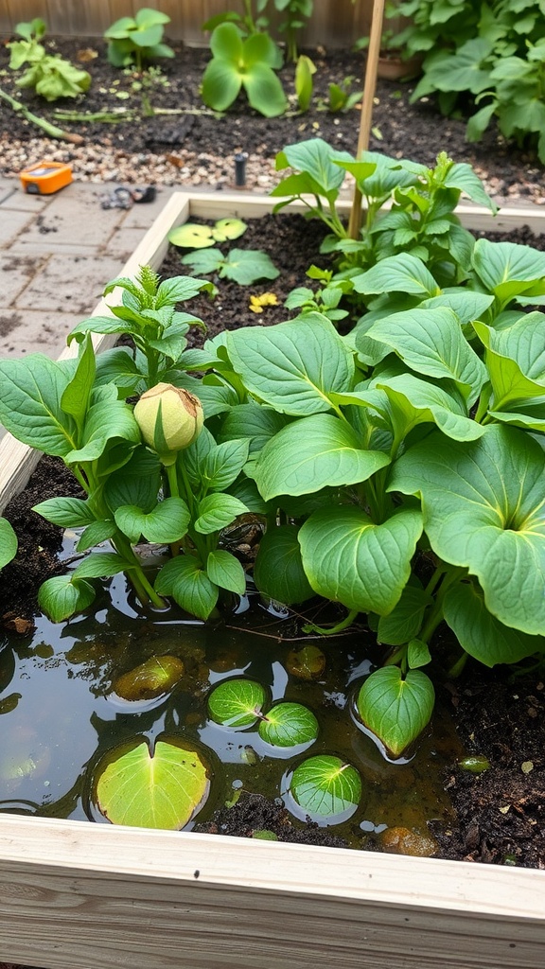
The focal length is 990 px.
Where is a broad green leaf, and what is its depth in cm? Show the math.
Position in the image: (314, 458)
Opposite edges: (254, 469), (386, 454)
Size in the image = √((386 − 254)² + (469 − 454)²) = 133 px
True size ≈ 14.1 cm
Distance from the camera = focal length × true size ÷ size in the image = 990 × 14.1 ÷ 133 = 105.0 cm
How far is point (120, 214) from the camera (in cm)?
207.8
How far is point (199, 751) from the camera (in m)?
1.10
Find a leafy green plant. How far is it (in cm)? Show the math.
Position in the image: (233, 265)
Opposite edges: (182, 259), (277, 270)
Size in the image = √((277 − 182)² + (270 − 259)²) = 96 px
True size ≈ 16.4 cm
Distance from the camera = focal length × true size ÷ size in the image = 990 × 16.4 ÷ 96 = 169.1 cm
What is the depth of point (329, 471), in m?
1.03
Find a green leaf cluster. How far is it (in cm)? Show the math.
Position in the image: (43, 65)
Opposite edges: (15, 26), (75, 96)
Size in the image = √((75 − 15)² + (96 − 26)²) = 92 px
True size ≈ 23.0 cm
Distance from the camera = focal length × true size ÷ size in the image = 990 × 23.0 ÷ 92 = 247.5 cm
